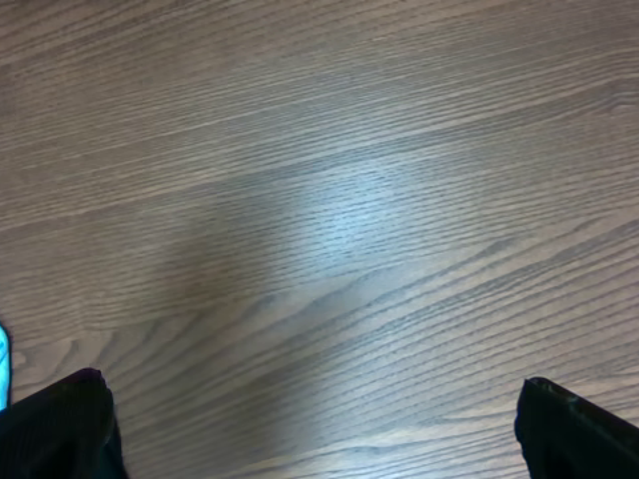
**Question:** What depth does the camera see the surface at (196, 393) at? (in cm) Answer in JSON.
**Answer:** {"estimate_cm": 31.8}

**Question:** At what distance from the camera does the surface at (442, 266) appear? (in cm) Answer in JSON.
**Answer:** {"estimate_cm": 33.0}

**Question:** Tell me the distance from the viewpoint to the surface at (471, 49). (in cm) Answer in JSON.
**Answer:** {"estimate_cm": 33.5}

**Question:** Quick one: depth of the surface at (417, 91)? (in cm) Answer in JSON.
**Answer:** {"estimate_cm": 33.2}

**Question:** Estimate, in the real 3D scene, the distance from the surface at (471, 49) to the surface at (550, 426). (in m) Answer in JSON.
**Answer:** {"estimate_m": 0.320}

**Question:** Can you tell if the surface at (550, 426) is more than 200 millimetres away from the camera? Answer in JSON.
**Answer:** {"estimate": false}

